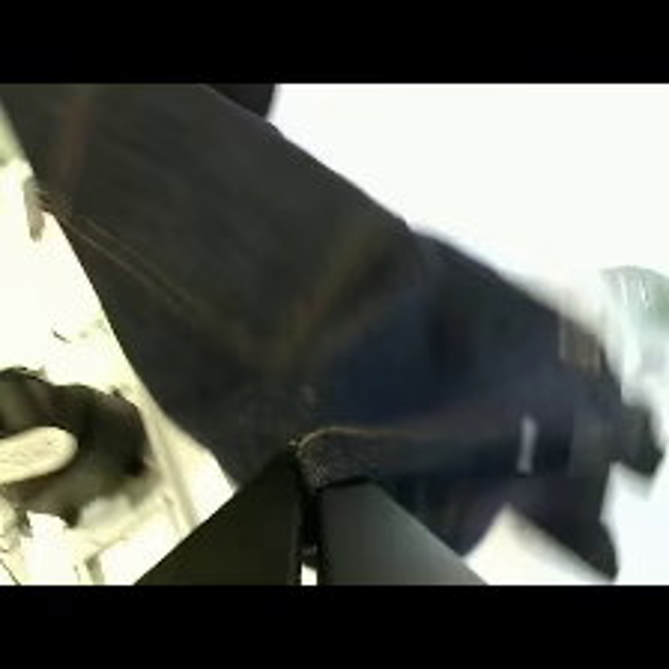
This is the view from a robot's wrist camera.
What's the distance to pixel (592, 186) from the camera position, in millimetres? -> Roughly 547 mm.
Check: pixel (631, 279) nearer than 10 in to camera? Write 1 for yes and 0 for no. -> 0
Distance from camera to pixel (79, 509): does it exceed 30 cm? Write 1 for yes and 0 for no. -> 1
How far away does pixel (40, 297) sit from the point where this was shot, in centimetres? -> Roughly 89.0 cm.
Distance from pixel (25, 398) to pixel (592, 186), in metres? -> Roughly 0.526 m.
